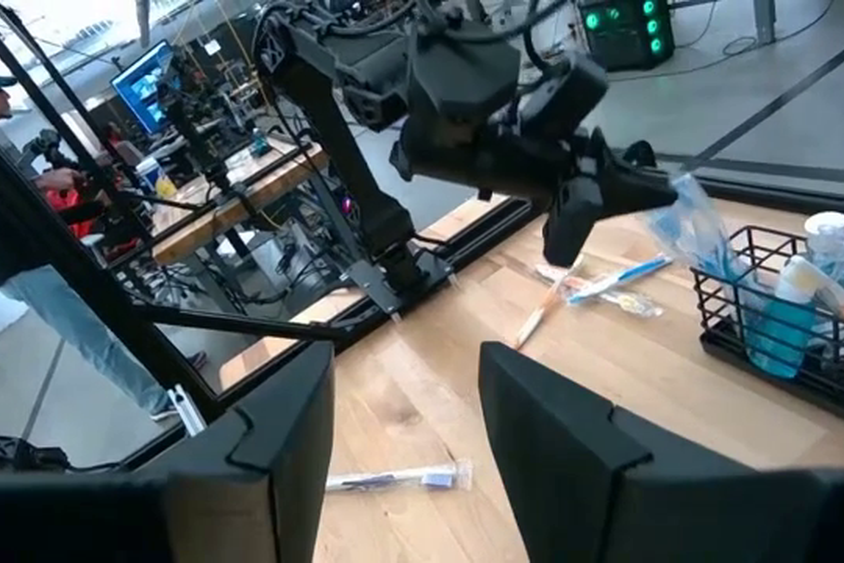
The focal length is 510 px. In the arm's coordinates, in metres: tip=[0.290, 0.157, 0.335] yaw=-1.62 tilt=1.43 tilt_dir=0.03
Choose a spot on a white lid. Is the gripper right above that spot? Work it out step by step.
White lid: pixel (830, 219)
Spot straight below the gripper: below the picture
Error right in the picture ≈ 0.246 m
Error up in the picture ≈ 0.244 m
Picture right, in the arm's axes = (cos(yaw), sin(yaw)) = (cos(-1.62), sin(-1.62)) = (-0.049, -0.999)
Picture up, in the arm's axes = (-sin(yaw), cos(yaw)) = (0.999, -0.049)
Move = error right × picture right + error up × picture up = 0.246 × (-0.049, -0.999) + 0.244 × (0.999, -0.049) = (0.232, -0.258) m
New position = tip + move = (0.290, 0.157) + (0.232, -0.258) = (0.522, -0.101) m
Length of the move = √(0.232² + (-0.258)²) = 0.347 m
Lined up (within 0.02 m)? 0.347 ≥ 0.02, so no
